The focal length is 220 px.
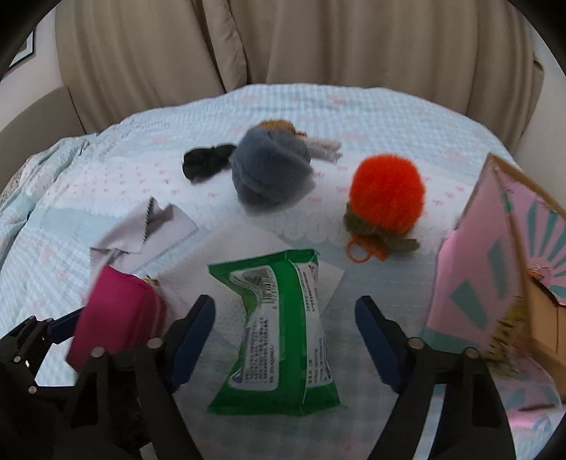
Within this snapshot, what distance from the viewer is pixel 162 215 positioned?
22.0 centimetres

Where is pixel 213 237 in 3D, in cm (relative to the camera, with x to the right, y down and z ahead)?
(-6.8, -0.4, 20.3)

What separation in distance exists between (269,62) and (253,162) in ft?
1.805

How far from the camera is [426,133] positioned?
309mm

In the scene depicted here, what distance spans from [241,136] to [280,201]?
196 mm

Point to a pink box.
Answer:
[495,269]

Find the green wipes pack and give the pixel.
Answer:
(279, 329)

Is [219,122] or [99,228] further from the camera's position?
[219,122]

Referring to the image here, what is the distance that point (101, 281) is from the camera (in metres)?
0.126

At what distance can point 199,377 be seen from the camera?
116 millimetres

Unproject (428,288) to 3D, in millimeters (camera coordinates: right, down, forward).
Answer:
(117, 38, 142)

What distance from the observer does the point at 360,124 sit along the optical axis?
33.2 centimetres

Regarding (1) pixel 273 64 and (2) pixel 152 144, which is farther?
(1) pixel 273 64

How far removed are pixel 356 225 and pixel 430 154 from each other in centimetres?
25.1

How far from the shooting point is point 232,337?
13.5cm

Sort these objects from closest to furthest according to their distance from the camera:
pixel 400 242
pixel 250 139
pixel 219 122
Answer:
pixel 400 242
pixel 250 139
pixel 219 122

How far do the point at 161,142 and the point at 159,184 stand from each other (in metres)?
0.184

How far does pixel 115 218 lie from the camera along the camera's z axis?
0.249 meters

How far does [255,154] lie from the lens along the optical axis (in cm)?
17.3
